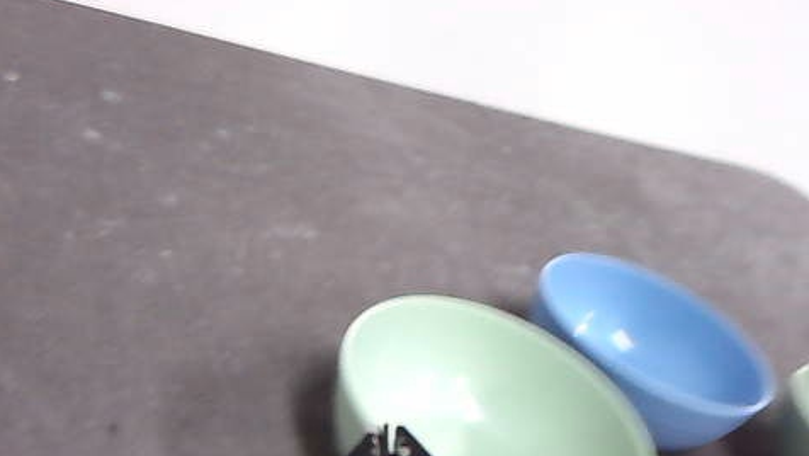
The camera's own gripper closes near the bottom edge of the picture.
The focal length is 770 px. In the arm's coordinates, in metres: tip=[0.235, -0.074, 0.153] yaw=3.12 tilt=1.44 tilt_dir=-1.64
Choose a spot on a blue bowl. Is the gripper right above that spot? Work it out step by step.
Blue bowl: pixel (651, 349)
Going straight down, the gripper lands: below the image
Gap right in the image ~ 0.216 m
Gap up in the image ~ 0.312 m
Image right, in the arm's axes = (cos(yaw), sin(yaw)) = (cos(3.12), sin(3.12)) = (-1.000, 0.022)
Image up, in the arm's axes = (-sin(yaw), cos(yaw)) = (-0.022, -1.000)
Move = gap right * image right + gap up * image up = 0.216 * (-1.000, 0.022) + 0.312 * (-0.022, -1.000) = (-0.223, -0.307) m
Goal = tip + move = (0.235, -0.074) + (-0.223, -0.307) = (0.012, -0.381) m
Distance to move = sqrt((-0.223)**2 + (-0.307)**2) = 0.379 m
Lined up (within 0.02 m)? 0.379 >= 0.02, so no
